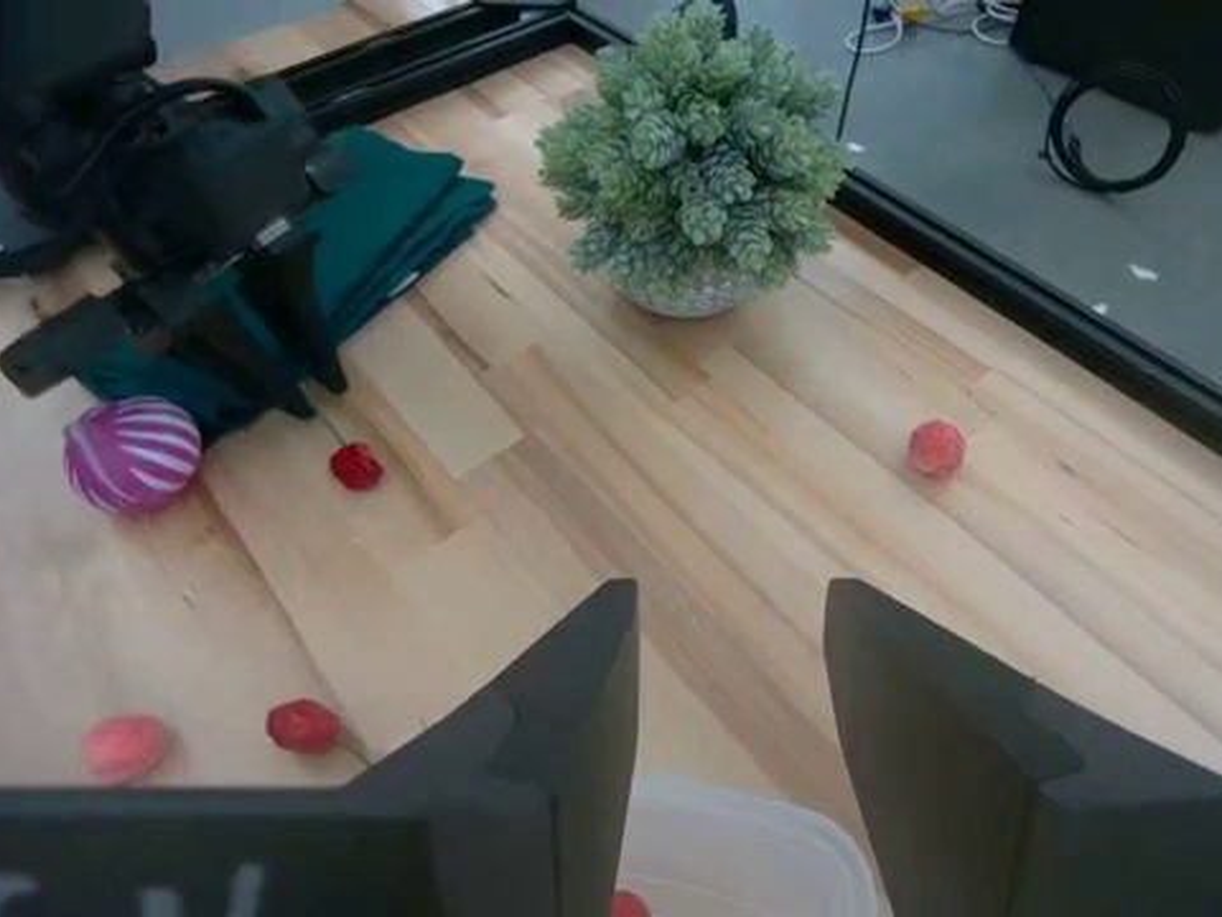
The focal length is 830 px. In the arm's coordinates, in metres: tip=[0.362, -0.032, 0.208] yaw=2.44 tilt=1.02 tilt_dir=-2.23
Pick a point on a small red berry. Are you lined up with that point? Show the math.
Small red berry: at (301, 724)
Where the gripper would land if lowered vertically: (740, 913)
Error right in the image ≈ -0.160 m
Error up in the image ≈ 0.059 m
Image right, in the arm's axes = (cos(yaw), sin(yaw)) = (cos(2.44), sin(2.44)) = (-0.764, 0.645)
Image up, in the arm's axes = (-sin(yaw), cos(yaw)) = (-0.645, -0.764)
Move = error right · image right + error up · image up = -0.160 · (-0.764, 0.645) + 0.059 · (-0.645, -0.764) = (0.084, -0.148) m
New position = tip + move = (0.362, -0.032) + (0.084, -0.148) = (0.446, -0.180) m
Distance to move = √(0.084² + (-0.148)²) = 0.170 m
Lined up (within 0.02 m)? 0.170 ≥ 0.02, so no
